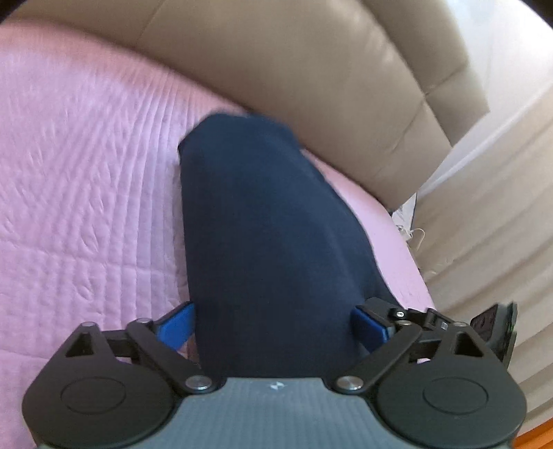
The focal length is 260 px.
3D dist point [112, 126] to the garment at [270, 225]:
198 mm
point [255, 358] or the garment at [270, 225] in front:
point [255, 358]
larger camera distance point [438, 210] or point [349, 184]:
point [438, 210]
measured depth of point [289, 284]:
135 mm
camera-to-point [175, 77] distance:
325 mm
